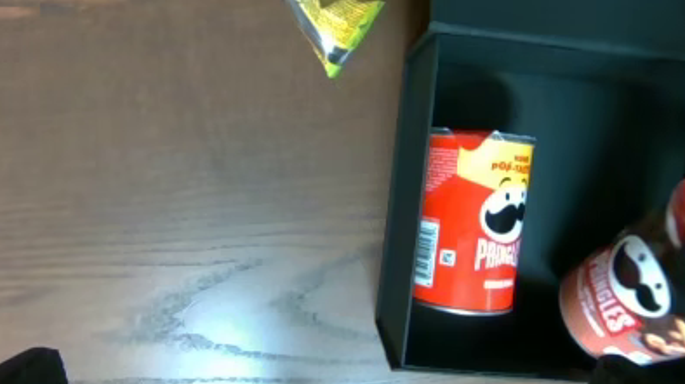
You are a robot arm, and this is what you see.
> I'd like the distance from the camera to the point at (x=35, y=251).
Approximately 37 centimeters.
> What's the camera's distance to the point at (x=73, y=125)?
Somewhere near 36 centimeters.
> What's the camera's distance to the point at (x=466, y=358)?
32 centimeters.
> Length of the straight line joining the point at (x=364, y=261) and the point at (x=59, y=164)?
Straight line: 21 centimeters.
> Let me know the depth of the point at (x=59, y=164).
Close to 36 centimeters.
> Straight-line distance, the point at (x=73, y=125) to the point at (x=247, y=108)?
About 11 centimeters, straight-line.
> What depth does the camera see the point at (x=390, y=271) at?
Estimated at 35 centimeters.
